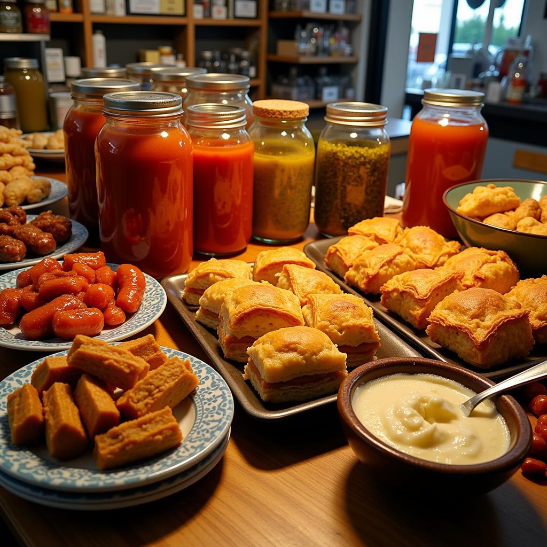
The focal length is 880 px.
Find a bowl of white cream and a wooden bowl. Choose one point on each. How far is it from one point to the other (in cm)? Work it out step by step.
Bowl of white cream: at (431, 425), depth ≈ 68.9 cm
Wooden bowl: at (420, 467), depth ≈ 64.2 cm
Gap in the image plane ≈ 2.8 cm
Depth gap = 68.9 - 64.2 = 4.7 cm
Distance = √(gap in the image plane² + depth gap²) = √(2.8² + 4.7²) = 5.5 cm
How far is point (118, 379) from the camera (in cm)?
72.3
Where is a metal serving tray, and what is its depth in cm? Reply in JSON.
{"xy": [237, 367], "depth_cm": 81.9}
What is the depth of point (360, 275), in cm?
96.7
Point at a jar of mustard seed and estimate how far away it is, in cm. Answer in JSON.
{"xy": [350, 165], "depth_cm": 108.5}
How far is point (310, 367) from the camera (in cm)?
75.7
